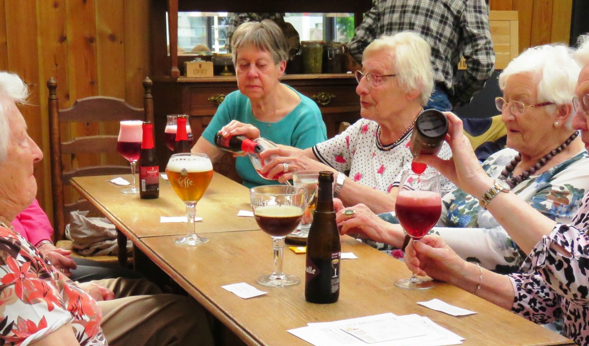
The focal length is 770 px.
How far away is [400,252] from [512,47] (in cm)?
352

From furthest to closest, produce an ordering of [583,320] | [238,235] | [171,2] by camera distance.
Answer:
[171,2] → [238,235] → [583,320]

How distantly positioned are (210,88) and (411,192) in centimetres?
274

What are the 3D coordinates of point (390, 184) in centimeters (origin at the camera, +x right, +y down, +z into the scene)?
(32, 4, 256)

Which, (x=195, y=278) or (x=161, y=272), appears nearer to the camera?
(x=195, y=278)

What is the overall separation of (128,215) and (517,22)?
3802mm

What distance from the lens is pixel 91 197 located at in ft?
8.90

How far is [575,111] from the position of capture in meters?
1.81

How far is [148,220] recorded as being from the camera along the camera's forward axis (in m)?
2.30

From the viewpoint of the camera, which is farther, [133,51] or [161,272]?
[133,51]

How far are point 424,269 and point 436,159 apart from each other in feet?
1.09

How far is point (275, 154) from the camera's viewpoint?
2602 mm

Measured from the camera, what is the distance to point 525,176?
2100 millimetres

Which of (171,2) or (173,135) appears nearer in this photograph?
(173,135)

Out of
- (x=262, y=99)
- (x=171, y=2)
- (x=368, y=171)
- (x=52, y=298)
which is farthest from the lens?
(x=171, y=2)

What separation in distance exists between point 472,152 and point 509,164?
0.36 m

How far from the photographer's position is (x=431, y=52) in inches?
154

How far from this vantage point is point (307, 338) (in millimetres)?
1305

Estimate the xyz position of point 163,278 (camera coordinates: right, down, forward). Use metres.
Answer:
(-0.50, 0.40, 2.92)

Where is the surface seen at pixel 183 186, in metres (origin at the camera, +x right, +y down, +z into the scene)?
(-0.29, 0.04, 2.04)

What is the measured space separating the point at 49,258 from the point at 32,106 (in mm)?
2241

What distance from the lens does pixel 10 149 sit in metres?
1.43

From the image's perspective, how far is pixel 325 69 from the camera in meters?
4.65
